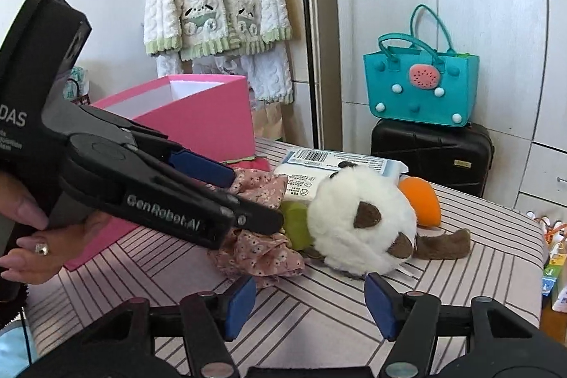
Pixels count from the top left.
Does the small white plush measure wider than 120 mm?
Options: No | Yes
No

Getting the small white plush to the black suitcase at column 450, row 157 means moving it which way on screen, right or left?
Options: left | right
right

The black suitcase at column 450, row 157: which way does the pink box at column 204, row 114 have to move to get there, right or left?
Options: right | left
right

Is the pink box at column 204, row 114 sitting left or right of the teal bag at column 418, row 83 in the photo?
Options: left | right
left

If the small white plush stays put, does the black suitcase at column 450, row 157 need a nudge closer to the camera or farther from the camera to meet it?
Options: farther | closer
closer

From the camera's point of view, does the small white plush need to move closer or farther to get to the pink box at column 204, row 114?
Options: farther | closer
farther

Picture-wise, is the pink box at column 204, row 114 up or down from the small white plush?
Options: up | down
up

